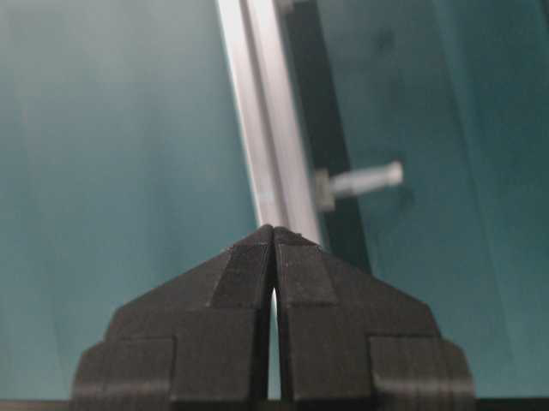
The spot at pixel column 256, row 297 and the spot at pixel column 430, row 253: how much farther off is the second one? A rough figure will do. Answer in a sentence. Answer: The spot at pixel column 430, row 253 is 9 inches farther back.
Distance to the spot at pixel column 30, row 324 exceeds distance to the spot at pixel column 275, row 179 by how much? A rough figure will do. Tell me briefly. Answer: 3 inches behind.
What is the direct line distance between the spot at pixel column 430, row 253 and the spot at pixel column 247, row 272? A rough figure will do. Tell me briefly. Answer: Around 9 inches, point to point.
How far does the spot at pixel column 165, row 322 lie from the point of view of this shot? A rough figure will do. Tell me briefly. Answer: 3 inches.
